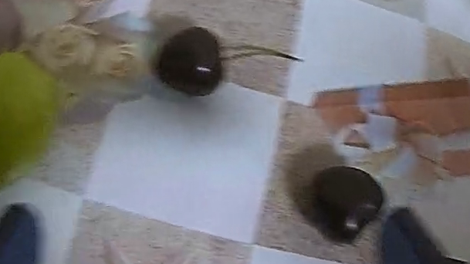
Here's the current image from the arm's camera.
If the gripper is at the image centre, which way, right or left, must it move in the image to reach the green fruit near [1, 117]? left
Does a band rising from the image's bottom edge touch the dark fruit near [189, 58] before it touches the green fruit near [1, 117]? no
If air were blown at the green fruit near [1, 117] from the photo's middle outward, which way would the green fruit near [1, 117] be pushed, right or left? left
